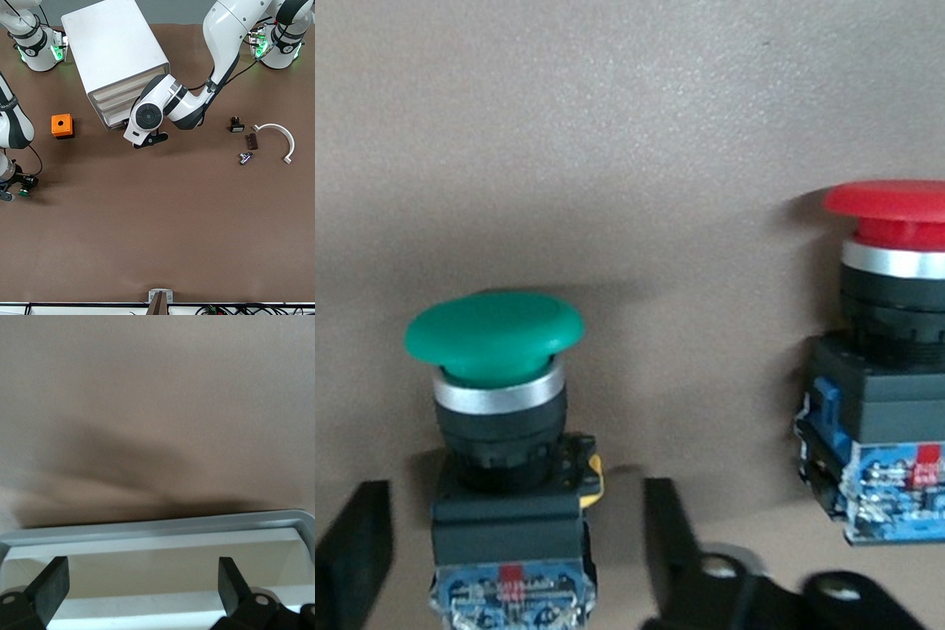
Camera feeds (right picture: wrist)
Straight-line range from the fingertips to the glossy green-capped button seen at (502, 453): 1.5 in.
